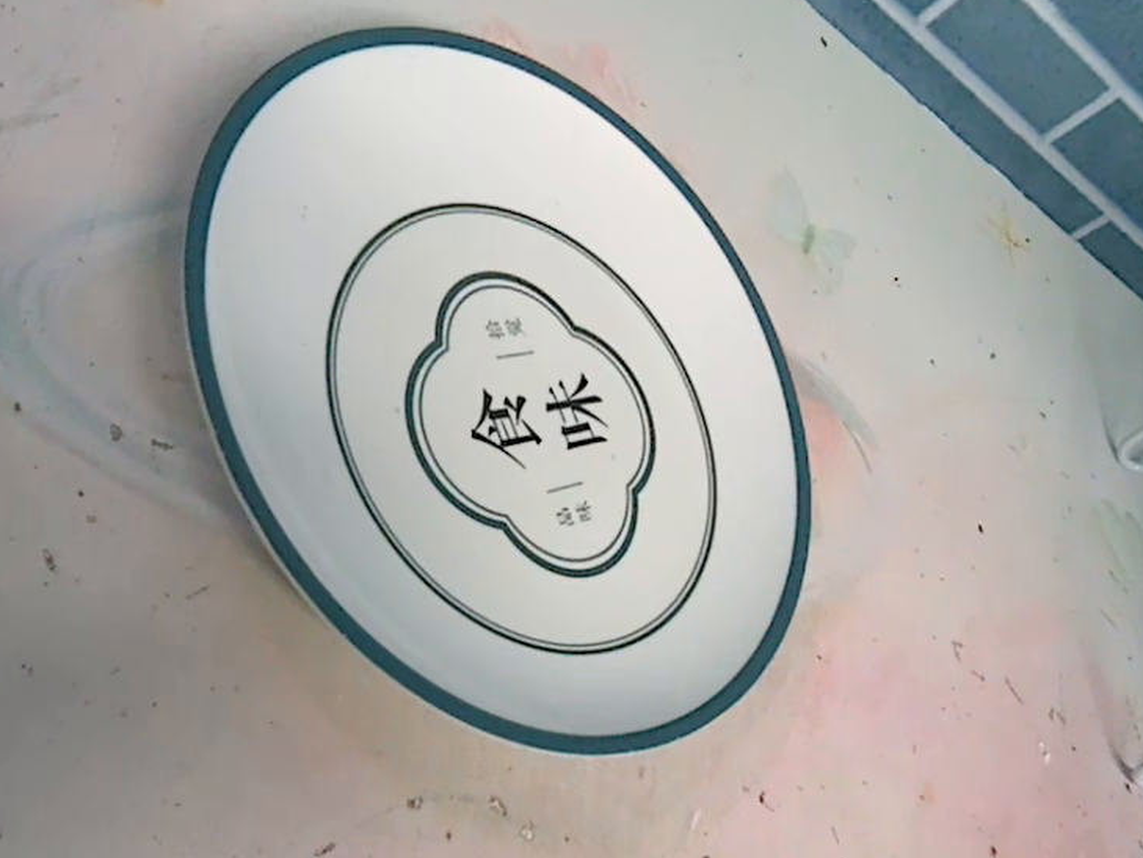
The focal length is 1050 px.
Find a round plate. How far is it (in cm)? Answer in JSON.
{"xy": [499, 399], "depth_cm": 27.8}
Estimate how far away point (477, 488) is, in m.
0.26
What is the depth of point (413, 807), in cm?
22.9
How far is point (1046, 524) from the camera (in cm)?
42.1
